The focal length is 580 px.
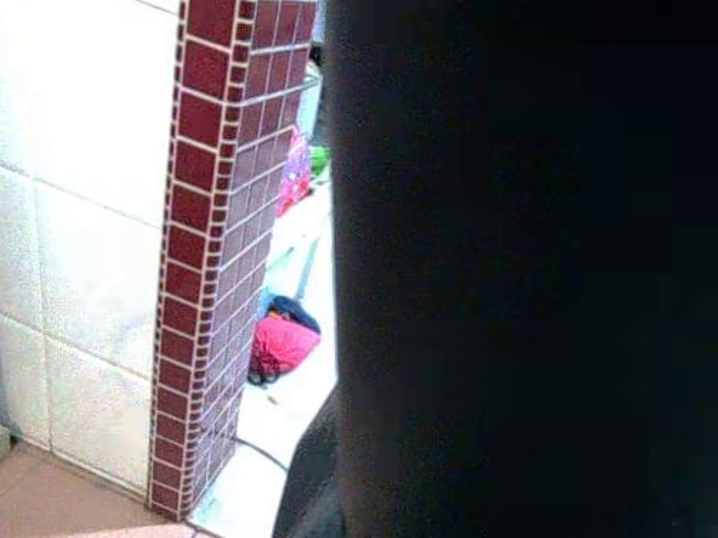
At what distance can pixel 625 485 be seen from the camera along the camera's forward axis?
0.062 metres

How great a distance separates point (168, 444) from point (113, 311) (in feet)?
0.683

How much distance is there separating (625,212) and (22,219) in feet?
2.687

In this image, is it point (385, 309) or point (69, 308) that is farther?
point (69, 308)

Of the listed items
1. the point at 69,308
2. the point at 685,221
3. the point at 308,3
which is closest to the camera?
the point at 685,221

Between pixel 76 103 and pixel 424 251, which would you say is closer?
pixel 424 251

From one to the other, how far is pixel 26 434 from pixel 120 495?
184mm

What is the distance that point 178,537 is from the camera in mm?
884

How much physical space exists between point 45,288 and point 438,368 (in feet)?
2.741

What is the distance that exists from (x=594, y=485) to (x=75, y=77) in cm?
67.8

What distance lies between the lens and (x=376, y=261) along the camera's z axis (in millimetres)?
61

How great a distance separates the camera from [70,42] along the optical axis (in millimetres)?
604

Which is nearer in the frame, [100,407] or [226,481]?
[100,407]

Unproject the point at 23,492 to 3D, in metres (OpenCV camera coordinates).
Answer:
(-0.502, 0.337, 0.891)

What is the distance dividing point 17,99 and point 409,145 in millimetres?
732

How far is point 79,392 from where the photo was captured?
85.8 cm

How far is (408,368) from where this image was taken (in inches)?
2.49

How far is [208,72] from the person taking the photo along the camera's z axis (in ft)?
1.819

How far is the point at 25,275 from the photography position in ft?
2.585

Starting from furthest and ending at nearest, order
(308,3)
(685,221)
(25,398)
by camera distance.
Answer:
(25,398), (308,3), (685,221)

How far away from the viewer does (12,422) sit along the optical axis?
94.7 cm

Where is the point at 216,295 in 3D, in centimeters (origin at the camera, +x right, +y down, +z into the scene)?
(-16.6, 3.1, 68.9)

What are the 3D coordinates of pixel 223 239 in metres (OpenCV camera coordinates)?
(-0.147, -0.032, 0.646)
